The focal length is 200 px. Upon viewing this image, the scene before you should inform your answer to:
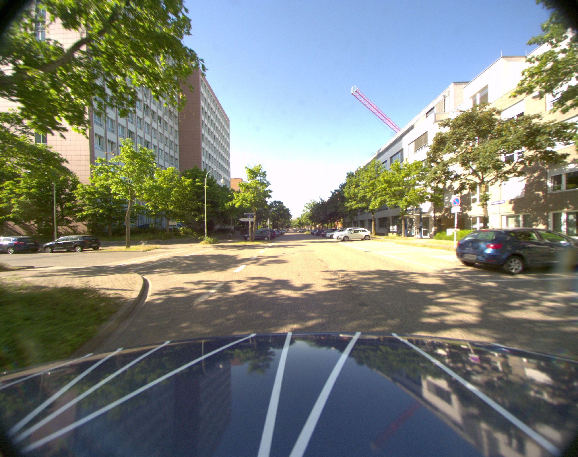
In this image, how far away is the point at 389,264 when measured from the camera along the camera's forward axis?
9504mm

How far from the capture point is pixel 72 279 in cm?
724

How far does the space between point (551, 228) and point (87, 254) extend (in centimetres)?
3435

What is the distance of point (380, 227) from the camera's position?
41.7 metres

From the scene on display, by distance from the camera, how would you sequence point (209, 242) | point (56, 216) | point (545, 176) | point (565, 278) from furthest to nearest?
point (56, 216) → point (209, 242) → point (545, 176) → point (565, 278)

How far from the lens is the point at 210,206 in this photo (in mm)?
28411

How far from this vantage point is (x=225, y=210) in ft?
91.4

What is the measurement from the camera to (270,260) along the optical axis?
35.1 ft

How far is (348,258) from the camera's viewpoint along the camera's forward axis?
11121 mm

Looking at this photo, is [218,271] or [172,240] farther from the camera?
[172,240]

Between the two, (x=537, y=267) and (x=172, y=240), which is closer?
(x=537, y=267)

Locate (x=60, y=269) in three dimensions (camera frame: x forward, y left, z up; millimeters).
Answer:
(10013, 11306, -1905)

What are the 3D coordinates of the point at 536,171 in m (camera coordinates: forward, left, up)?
(14.70, -17.82, 4.25)

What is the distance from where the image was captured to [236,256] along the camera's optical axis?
1314 centimetres

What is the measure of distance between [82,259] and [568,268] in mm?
23638

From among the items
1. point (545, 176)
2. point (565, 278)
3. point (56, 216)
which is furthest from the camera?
point (56, 216)

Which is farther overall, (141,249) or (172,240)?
(172,240)

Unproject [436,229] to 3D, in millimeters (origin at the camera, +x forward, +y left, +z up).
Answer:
(24973, -18036, 116)

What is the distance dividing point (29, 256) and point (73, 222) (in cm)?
867

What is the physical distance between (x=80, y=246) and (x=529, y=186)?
119 ft

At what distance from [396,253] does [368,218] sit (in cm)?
3675

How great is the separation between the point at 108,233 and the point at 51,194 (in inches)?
264

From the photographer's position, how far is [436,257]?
10.9m
